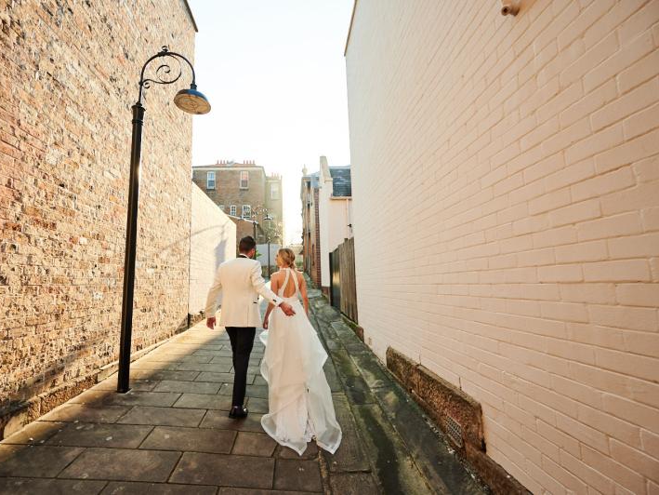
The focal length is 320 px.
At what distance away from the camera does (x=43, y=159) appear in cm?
340

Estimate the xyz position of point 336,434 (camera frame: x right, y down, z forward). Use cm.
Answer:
(7, 184, 314)

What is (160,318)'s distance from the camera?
21.7 feet

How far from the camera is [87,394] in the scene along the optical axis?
390cm

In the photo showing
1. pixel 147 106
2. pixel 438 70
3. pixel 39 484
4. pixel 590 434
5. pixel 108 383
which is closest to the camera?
pixel 590 434

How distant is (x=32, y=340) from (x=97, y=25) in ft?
14.2

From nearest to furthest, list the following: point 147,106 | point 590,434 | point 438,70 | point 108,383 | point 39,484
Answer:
1. point 590,434
2. point 39,484
3. point 438,70
4. point 108,383
5. point 147,106

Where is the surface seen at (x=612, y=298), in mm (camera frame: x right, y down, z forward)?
(1325, 239, 1547)

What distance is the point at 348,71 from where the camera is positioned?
8001 millimetres

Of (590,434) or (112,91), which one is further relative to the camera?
(112,91)

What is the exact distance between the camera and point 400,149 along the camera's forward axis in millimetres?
4404

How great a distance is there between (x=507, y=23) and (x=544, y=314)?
1936 mm

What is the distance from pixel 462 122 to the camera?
280 cm

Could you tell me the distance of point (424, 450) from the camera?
114 inches

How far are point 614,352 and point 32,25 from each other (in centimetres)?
559

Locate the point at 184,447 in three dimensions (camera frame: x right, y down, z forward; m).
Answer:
(-1.32, 1.81, 2.83)

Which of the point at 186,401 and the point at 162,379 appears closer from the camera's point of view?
the point at 186,401

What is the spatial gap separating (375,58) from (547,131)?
441 cm

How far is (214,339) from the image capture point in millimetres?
7284

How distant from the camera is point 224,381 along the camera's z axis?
455 centimetres

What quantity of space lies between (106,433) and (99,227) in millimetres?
2763

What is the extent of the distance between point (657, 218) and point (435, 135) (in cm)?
224

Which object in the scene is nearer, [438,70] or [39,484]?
[39,484]
